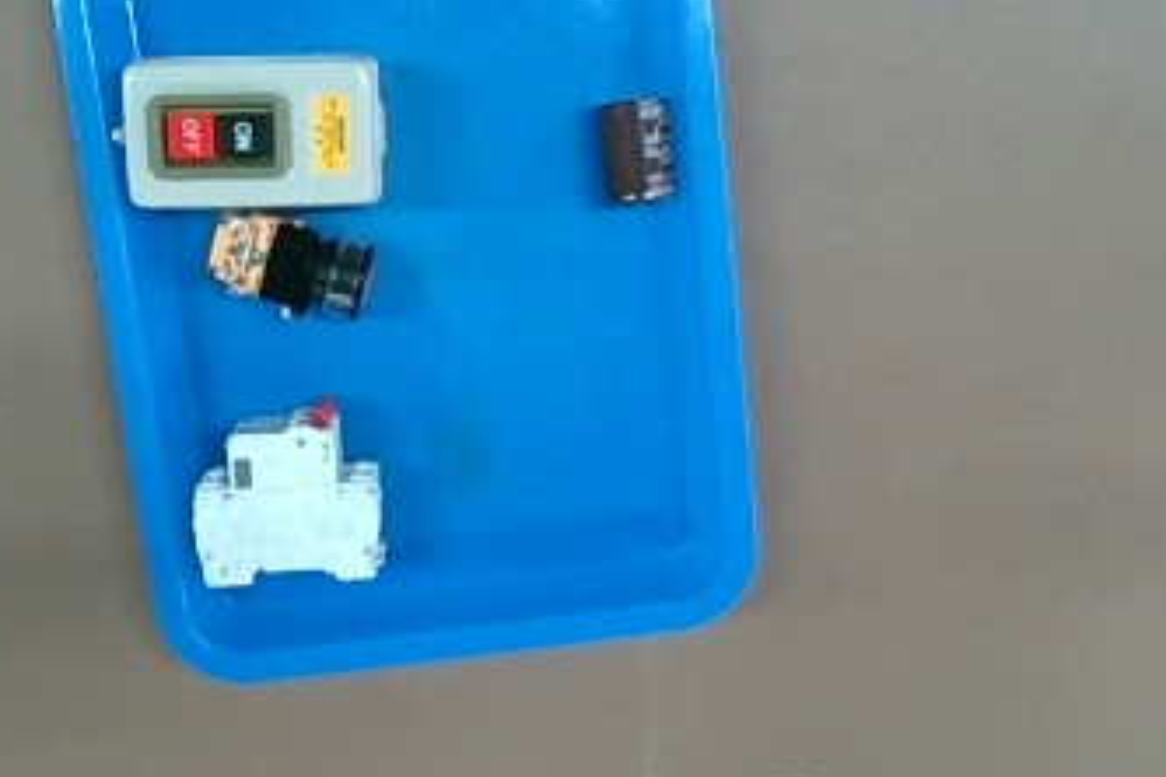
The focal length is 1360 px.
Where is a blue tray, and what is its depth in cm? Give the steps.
Location: (537, 372)
Opposite edges: (103, 303), (729, 228)
Size in the image = √((729 − 103)² + (303 − 228)²) = 630 px
True size ≈ 26.3 cm
Depth = focal length × true size / size in the image = 1360 × 26.3 / 630 = 56.8 cm
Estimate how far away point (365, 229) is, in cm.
59.3
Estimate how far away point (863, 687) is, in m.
0.64
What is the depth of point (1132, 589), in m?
0.63
